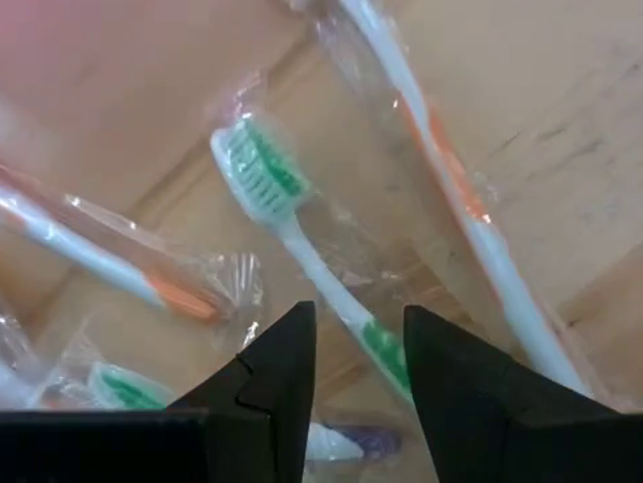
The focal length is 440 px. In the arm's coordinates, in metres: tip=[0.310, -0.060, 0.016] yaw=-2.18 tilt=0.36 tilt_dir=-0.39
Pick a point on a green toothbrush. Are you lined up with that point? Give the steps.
Green toothbrush: at (315, 273)
Spot straight below the gripper: (359, 314)
Gap right in the picture ≈ -0.012 m
Gap up in the picture ≈ 0.011 m
Picture right, in the arm's axes = (cos(yaw), sin(yaw)) = (cos(-2.18), sin(-2.18)) = (-0.572, -0.820)
Picture up, in the arm's axes = (-sin(yaw), cos(yaw)) = (0.820, -0.572)
Move = gap right × picture right + gap up × picture up = -0.012 × (-0.572, -0.820) + 0.011 × (0.820, -0.572) = (0.016, 0.004) m
Goal = tip + move = (0.310, -0.060) + (0.016, 0.004) = (0.326, -0.056) m
Length of the move = √(0.016² + 0.004²) = 0.016 m
Lined up (within 0.02 m)? 0.016 < 0.02, so yes
